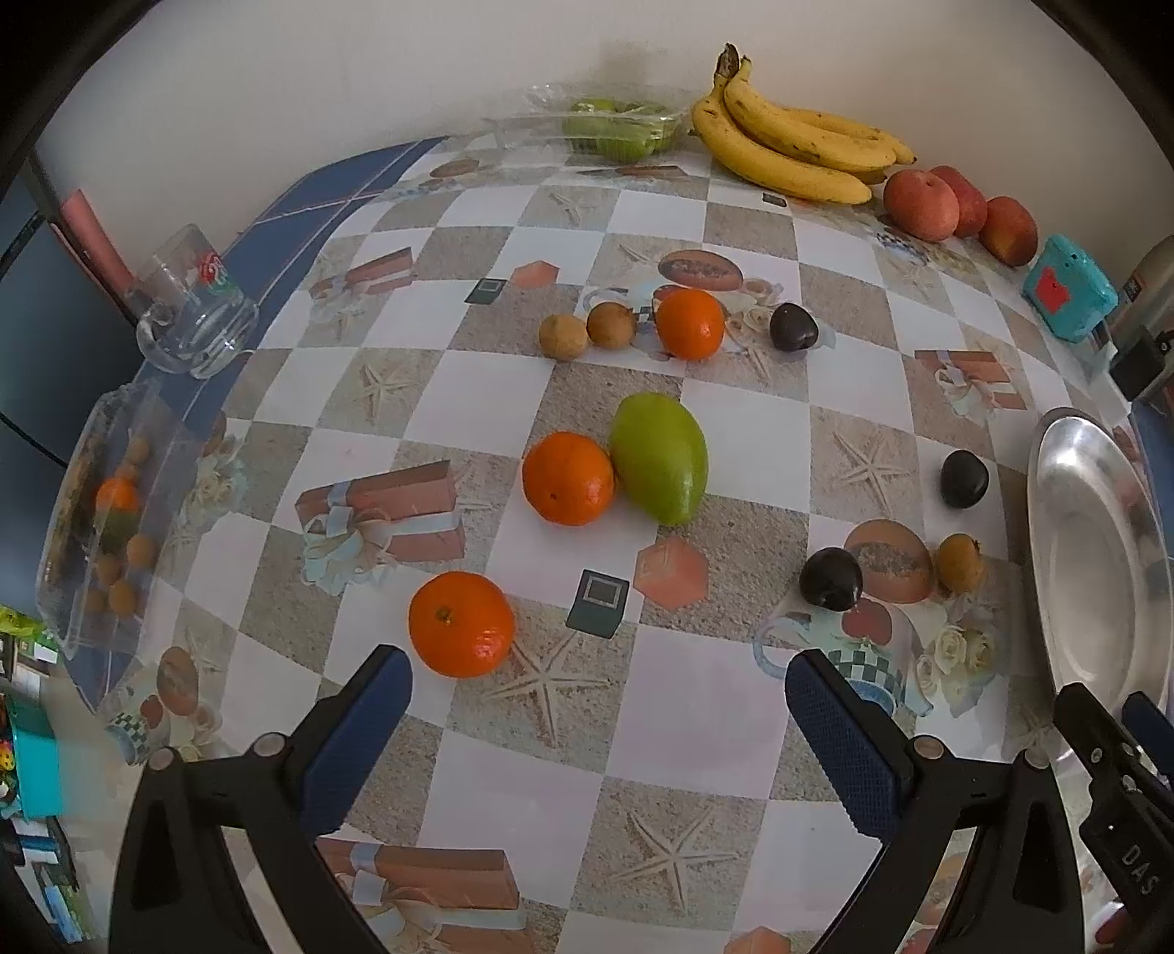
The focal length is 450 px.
If a reach ended at the tangerine at pixel (458, 617) instead of the green fruit at pixel (658, 442), which way must the arm go to fix it, right or left? Answer: right
Which way, rightward or leftward in the camera's view, must the tangerine at pixel (458, 617) be slid to knock into the green fruit at pixel (658, 442)? Answer: rightward
